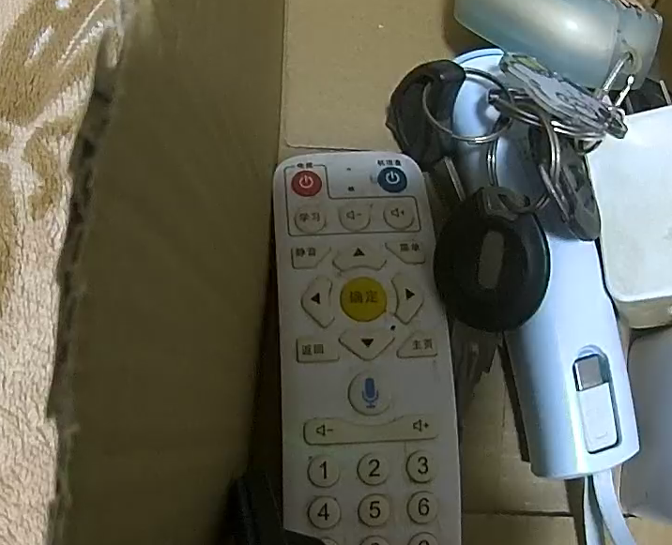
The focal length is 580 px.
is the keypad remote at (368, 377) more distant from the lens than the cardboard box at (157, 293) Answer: yes
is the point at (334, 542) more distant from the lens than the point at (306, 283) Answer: no
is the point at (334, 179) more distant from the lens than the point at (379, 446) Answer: yes
